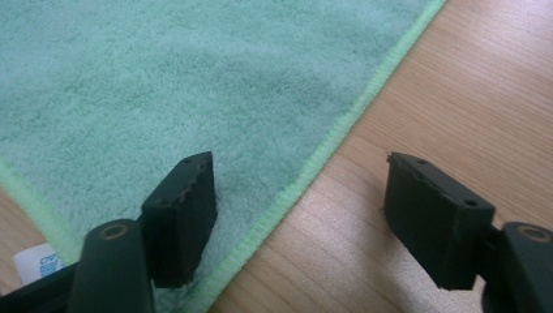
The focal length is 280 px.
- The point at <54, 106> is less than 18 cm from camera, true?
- yep
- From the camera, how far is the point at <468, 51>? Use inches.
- 5.4 in
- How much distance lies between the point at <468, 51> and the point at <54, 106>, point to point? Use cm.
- 18.7 cm
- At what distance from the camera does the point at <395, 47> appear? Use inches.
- 5.5 in
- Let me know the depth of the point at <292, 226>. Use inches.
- 4.1 in
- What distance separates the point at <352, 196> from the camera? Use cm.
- 10.8 cm
